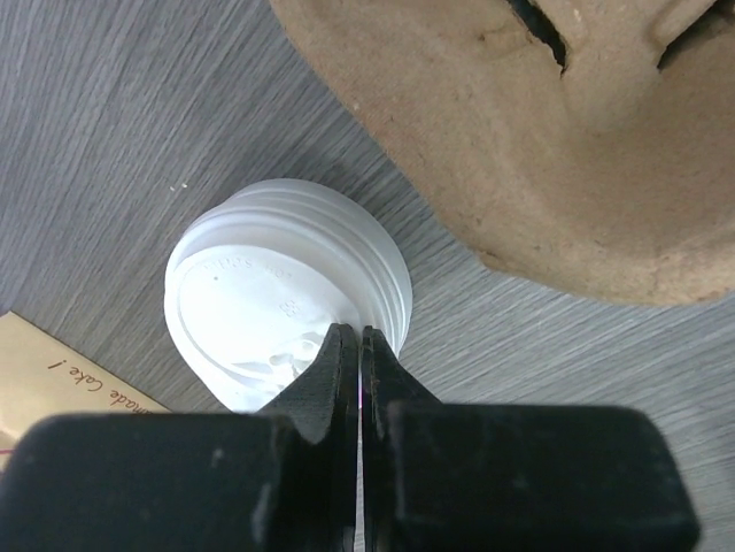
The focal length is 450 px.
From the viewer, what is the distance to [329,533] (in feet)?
0.214

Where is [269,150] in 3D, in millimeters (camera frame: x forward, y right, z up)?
(161, -36, 46)

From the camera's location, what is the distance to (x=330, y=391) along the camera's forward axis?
89mm

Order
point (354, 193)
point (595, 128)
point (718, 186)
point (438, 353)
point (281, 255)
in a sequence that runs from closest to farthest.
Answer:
point (718, 186)
point (595, 128)
point (281, 255)
point (354, 193)
point (438, 353)

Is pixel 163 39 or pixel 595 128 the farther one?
pixel 163 39

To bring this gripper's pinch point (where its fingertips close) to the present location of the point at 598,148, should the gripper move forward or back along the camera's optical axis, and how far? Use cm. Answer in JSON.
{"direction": "back", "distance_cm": 6.4}

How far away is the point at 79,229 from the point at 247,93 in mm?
118

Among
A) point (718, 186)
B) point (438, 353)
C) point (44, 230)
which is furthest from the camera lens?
point (44, 230)

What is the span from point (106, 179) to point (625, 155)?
19.4 centimetres

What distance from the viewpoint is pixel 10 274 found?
0.245m

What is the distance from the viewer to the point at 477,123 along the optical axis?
0.218 feet

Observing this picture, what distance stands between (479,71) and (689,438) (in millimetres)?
172

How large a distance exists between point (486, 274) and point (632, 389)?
0.230ft

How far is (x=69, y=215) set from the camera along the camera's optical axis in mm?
209

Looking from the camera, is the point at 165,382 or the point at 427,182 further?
the point at 165,382

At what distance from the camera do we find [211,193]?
17.8 cm

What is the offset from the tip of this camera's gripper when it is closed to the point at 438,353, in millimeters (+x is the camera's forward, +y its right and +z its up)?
(35, 32, -12)

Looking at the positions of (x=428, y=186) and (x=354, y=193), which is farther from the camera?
(x=354, y=193)

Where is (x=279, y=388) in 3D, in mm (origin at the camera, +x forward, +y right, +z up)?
(162, -32, -39)

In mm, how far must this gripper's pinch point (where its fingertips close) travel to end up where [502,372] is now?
67

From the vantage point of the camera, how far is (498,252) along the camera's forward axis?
7.0 centimetres

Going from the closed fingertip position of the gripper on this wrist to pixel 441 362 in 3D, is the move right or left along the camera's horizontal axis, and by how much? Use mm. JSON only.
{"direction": "right", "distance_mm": 33}

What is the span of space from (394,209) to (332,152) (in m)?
0.029

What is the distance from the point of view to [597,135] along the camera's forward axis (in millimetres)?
90

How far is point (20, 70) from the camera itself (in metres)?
0.176

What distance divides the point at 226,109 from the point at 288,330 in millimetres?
81

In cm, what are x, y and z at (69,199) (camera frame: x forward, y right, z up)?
(20.4, -13.6, 3.6)
